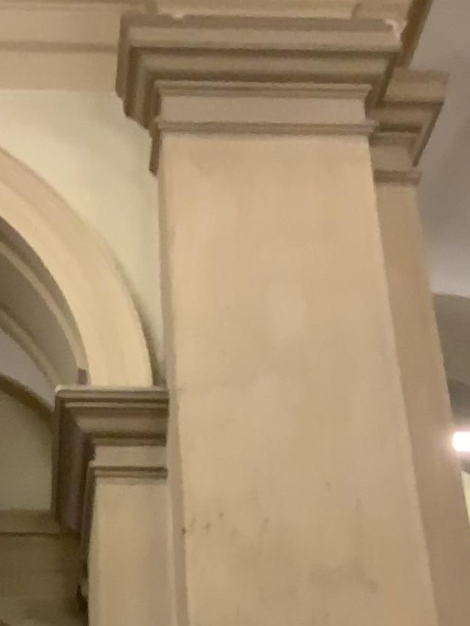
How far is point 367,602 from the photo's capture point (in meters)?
2.53

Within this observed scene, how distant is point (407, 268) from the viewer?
3.33 m

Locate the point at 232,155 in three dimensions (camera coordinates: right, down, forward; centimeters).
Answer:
(-1, -40, 315)

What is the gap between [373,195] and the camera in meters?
3.31

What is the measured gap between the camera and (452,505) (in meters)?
2.83

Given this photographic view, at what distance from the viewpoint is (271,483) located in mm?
2643

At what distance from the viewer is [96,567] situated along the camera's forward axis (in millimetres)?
2735

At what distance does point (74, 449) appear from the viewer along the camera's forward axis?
314 cm

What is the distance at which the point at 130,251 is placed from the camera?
3190 millimetres

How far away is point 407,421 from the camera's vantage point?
2.83 m
